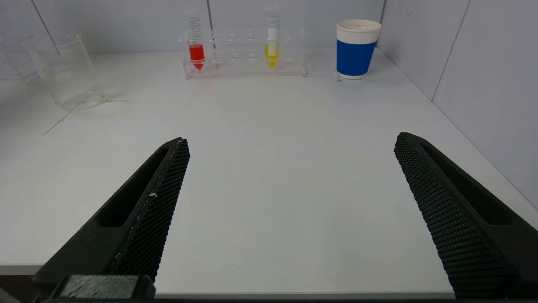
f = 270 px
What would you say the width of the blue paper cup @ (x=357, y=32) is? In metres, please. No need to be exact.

Approx. 0.06 metres

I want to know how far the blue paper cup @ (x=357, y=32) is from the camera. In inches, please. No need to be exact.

Approx. 18 inches

